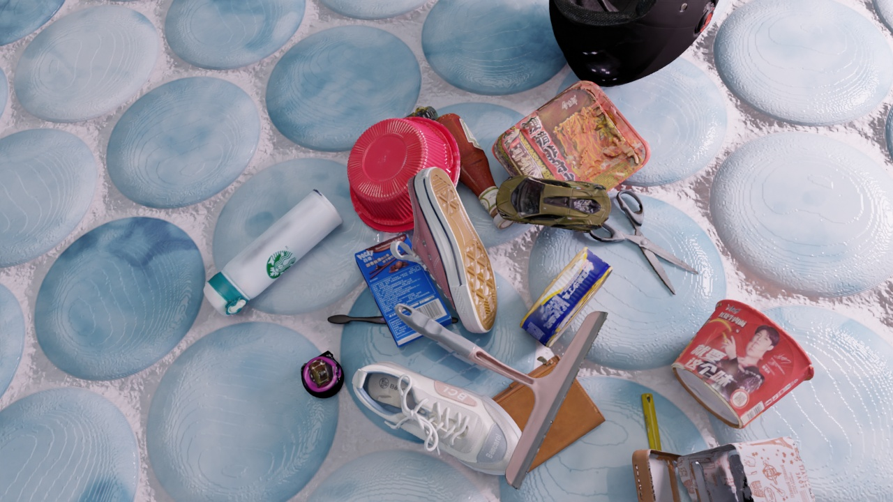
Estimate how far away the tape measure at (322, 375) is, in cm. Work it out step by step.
Edge pixels: (312, 358), (332, 396)
Physical size across the line of sight ≈ 6.0 cm
Size in the image = √((332 − 312)² + (396 − 358)²) = 43 px
Focal length ≈ 640 px
Distance = focal length × physical size / size in the image = 640 × 6.0 / 43 = 89.3 cm
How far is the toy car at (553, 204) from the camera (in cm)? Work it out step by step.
Edge pixels: (496, 194), (611, 210)
Physical size across the line of sight ≈ 16.0 cm
Size in the image = √((611 − 496)² + (210 − 194)²) = 116 px
Distance = focal length × physical size / size in the image = 640 × 16.0 / 116 = 88.3 cm
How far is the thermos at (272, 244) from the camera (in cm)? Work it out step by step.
Edge pixels: (211, 305), (331, 202)
Physical size across the line of sight ≈ 23.4 cm
Size in the image = √((331 − 211)² + (305 − 202)²) = 158 px
Distance = focal length × physical size / size in the image = 640 × 23.4 / 158 = 94.8 cm
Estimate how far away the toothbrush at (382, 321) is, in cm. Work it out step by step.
Edge pixels: (327, 319), (458, 319)
Physical size across the line of sight ≈ 18.9 cm
Size in the image = 458 − 327 = 131 px
Distance = focal length × physical size / size in the image = 640 × 18.9 / 131 = 92.3 cm
